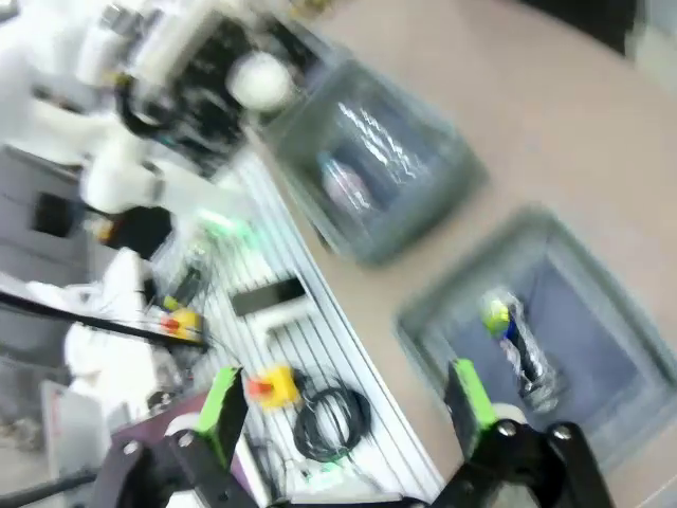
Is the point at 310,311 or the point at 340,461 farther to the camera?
the point at 310,311

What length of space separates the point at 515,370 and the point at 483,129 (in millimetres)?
350

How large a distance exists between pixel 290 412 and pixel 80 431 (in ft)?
2.120

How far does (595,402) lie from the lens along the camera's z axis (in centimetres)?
33.8

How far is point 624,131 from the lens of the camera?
1.292ft

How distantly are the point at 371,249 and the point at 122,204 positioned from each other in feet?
2.061

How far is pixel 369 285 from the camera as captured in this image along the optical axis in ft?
1.803

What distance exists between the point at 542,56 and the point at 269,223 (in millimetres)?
693

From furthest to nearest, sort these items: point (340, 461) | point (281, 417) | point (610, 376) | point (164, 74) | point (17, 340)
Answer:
point (17, 340) > point (281, 417) > point (340, 461) > point (610, 376) > point (164, 74)

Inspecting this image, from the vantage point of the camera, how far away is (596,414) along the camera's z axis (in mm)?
332

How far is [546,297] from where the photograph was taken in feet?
1.329

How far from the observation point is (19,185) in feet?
10.584

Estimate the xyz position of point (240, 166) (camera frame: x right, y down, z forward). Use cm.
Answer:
(-28.7, -28.0, 106.0)

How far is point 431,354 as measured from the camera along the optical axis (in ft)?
1.488

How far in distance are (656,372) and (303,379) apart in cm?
59.3

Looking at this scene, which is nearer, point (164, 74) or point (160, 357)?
point (164, 74)

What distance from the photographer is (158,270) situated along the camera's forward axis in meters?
1.129

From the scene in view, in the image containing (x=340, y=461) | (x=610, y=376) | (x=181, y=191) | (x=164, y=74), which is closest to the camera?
(x=164, y=74)

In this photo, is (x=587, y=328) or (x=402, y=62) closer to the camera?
(x=587, y=328)

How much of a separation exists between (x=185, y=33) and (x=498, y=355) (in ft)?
1.469

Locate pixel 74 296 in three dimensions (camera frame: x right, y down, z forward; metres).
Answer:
(-0.793, 0.101, 0.948)

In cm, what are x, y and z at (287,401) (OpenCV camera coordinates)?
(-9.8, 25.9, 67.8)

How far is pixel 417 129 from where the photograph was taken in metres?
0.537
